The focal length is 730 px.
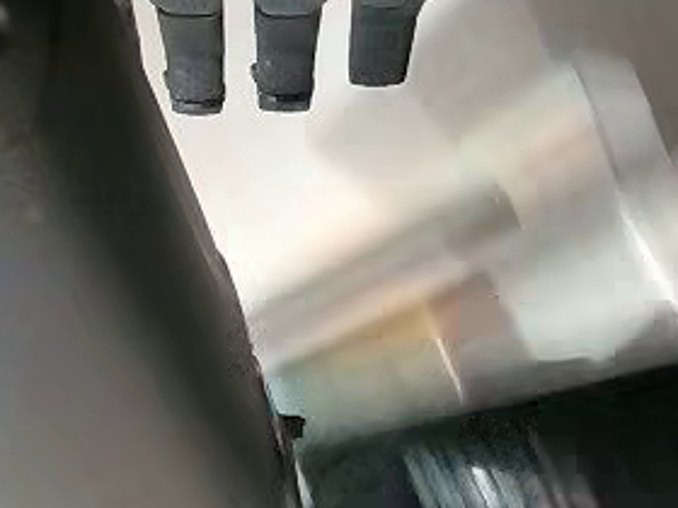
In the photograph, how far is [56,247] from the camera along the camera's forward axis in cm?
5.8

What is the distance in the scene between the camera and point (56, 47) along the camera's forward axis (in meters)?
0.054

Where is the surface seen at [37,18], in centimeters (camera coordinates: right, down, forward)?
(-2.3, -1.8, 5.3)

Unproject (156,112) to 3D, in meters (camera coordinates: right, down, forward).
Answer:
(-0.018, -0.014, 0.070)

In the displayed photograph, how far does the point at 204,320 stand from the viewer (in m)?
0.077

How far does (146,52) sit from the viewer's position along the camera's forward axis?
21.0 centimetres

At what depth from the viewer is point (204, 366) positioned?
0.253 ft

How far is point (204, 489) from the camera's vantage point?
8.3 centimetres

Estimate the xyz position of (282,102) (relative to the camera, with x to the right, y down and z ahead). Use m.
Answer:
(-0.014, -0.038, 0.182)

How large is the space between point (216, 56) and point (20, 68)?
11.5 centimetres

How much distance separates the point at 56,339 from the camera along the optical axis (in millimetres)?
63

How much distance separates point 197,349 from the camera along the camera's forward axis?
7.5cm

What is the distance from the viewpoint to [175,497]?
81mm
